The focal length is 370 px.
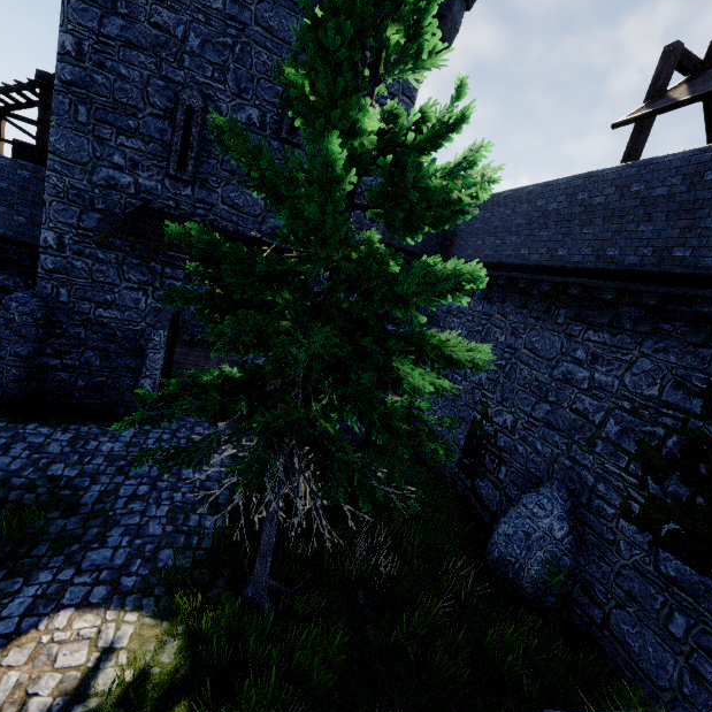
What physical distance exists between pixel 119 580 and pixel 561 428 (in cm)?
1022

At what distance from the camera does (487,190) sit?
4.41 metres

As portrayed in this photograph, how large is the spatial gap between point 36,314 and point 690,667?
55.8ft

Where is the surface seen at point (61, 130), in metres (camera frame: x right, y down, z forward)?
(-7.87, -6.03, 9.91)

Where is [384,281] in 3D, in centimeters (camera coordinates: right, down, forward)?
(34, -88, 432)

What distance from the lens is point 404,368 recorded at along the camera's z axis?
12.5 feet

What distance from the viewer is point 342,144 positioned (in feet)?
12.4

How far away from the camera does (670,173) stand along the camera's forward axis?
786cm

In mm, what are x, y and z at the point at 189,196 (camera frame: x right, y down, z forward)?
(-5013, -4809, 11124)

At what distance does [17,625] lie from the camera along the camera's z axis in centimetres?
516

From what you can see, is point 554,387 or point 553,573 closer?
point 553,573

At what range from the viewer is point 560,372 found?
33.0ft

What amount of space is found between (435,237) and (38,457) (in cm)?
1520

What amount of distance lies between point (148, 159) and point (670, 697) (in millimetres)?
17082

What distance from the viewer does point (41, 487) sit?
7.95 m

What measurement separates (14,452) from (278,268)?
8.59 meters

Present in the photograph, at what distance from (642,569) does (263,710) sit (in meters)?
7.48

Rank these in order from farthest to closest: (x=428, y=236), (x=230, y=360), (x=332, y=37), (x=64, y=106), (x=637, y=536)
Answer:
(x=230, y=360), (x=428, y=236), (x=64, y=106), (x=637, y=536), (x=332, y=37)

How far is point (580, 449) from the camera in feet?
29.9

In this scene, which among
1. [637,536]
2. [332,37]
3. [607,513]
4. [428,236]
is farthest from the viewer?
[428,236]

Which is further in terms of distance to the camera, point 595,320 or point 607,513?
point 595,320

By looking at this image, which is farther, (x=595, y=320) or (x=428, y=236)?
(x=428, y=236)

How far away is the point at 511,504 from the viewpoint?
1081 centimetres
